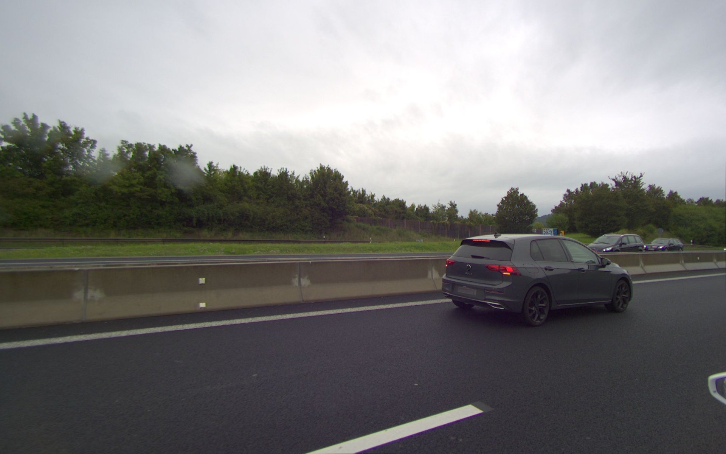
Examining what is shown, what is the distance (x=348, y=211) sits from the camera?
69.5 m

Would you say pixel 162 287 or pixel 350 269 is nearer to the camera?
pixel 162 287

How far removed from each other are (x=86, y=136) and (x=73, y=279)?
46.1 metres

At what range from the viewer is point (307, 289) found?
7615mm

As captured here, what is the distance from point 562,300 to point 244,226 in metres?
46.6

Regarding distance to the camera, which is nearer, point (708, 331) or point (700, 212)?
point (708, 331)

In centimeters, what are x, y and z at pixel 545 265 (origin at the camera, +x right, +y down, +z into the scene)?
(302, 58, 625)

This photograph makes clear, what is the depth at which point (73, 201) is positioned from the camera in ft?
124

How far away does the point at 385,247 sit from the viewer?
2853 centimetres

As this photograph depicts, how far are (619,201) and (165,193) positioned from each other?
187 feet

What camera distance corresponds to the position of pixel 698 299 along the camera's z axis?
8706mm

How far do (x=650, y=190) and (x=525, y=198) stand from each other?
3060cm

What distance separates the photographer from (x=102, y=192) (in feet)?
130

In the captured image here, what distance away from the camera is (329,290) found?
7.84m

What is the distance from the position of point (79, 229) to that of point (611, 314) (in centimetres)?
4478

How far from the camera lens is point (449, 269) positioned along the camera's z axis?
5.93 metres

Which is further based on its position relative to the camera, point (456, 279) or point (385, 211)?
point (385, 211)

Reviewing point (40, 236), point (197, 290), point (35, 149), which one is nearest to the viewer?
point (197, 290)

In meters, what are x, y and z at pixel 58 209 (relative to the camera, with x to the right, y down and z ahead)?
(-30.51, -1.95, 36.95)

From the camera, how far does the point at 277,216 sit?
51.2 metres

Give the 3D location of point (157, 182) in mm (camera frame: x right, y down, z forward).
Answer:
(-23385, -5082, 41746)

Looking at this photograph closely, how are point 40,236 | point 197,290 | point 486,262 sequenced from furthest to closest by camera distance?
point 40,236 > point 197,290 > point 486,262

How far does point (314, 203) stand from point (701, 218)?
6659 cm
